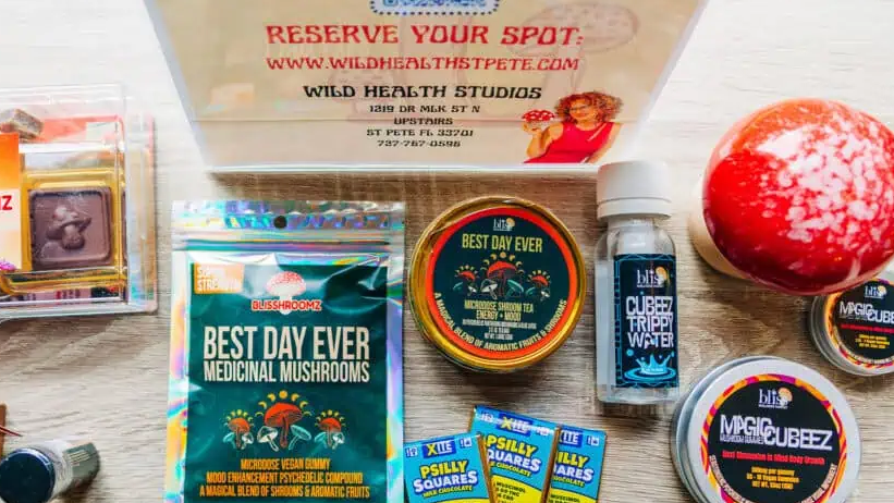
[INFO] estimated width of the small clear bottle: 1.4 inches
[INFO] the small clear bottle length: 4.2 inches
